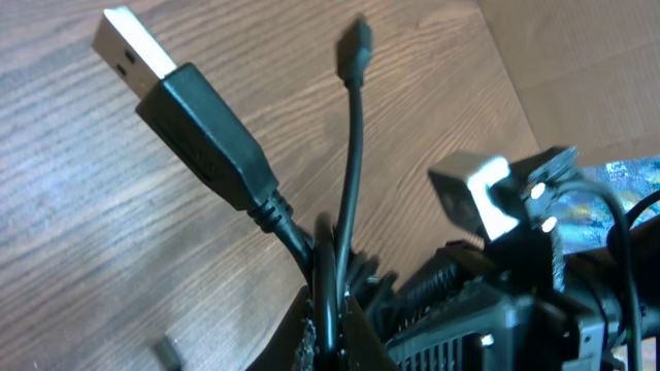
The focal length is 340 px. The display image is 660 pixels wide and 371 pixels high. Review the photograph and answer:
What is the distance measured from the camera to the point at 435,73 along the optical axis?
1.758 feet

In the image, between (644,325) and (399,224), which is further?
(399,224)

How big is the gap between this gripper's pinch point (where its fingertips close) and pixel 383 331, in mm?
101

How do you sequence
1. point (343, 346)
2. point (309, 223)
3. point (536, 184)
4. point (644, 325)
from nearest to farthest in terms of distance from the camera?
point (343, 346), point (536, 184), point (644, 325), point (309, 223)

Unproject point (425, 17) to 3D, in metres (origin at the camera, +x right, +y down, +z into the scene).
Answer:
(0.154, -0.277, 0.545)

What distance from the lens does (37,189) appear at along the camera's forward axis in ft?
0.704

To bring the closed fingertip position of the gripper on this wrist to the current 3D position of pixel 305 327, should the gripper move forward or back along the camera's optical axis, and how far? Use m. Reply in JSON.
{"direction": "back", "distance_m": 0.027}

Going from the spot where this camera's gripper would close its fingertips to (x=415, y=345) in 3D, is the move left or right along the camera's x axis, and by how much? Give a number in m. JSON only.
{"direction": "right", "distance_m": 0.041}

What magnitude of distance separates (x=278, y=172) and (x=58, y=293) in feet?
0.619

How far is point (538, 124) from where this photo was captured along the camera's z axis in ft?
2.414

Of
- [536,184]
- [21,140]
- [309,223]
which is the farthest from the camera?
[309,223]

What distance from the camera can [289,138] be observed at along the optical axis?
0.343 m

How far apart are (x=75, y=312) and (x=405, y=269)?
1.088ft

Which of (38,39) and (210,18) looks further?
(210,18)

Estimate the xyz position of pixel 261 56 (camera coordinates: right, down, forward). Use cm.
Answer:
(-7.0, -13.1, 33.7)

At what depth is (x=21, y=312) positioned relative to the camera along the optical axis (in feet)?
0.661

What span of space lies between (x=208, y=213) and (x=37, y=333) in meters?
0.128

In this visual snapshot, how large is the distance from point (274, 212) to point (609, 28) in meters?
0.755

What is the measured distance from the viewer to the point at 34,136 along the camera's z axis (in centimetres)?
21.8

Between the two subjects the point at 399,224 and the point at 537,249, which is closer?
the point at 537,249

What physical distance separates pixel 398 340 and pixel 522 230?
8.2cm

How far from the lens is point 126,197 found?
24.5cm

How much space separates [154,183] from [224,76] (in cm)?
11.8

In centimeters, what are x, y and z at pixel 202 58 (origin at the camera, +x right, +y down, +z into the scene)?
(-11.5, -11.4, 29.8)

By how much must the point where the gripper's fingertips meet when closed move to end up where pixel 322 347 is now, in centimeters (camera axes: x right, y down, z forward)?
(-0.1, 0.3, -1.9)

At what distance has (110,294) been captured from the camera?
230 millimetres

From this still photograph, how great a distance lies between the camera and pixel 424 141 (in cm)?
48.7
